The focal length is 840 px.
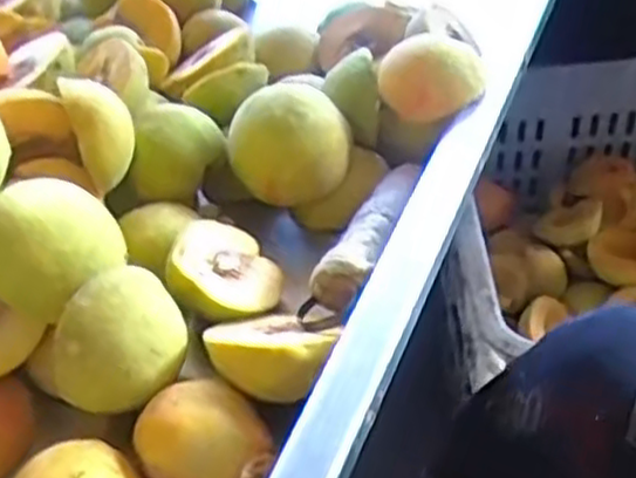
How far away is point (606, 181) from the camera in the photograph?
0.789 m

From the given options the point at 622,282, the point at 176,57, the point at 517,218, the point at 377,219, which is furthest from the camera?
the point at 517,218

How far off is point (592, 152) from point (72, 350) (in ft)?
2.102

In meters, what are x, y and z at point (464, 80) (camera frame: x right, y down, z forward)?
(0.077, -0.083, 0.447)

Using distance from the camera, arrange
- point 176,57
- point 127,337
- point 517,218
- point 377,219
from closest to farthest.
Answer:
1. point 127,337
2. point 377,219
3. point 176,57
4. point 517,218

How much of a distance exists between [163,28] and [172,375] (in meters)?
0.290

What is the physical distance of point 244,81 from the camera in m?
0.488

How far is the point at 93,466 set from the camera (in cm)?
32.6

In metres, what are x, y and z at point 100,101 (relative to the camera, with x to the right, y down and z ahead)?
(-0.108, -0.068, 0.414)

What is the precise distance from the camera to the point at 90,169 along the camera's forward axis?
41.5 cm

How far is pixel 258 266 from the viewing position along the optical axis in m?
0.409

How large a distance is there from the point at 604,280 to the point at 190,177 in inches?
17.56

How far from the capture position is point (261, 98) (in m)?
0.430

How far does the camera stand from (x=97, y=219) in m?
0.373

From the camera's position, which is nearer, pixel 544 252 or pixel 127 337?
pixel 127 337

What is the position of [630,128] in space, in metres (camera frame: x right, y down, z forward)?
(0.302, -0.107, 0.824)

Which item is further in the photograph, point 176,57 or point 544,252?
point 544,252

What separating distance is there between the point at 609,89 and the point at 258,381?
575 mm

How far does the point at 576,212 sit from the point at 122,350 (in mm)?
556

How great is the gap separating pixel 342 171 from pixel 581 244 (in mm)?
403

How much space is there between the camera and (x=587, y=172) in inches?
31.74

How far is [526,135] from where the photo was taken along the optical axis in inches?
32.56
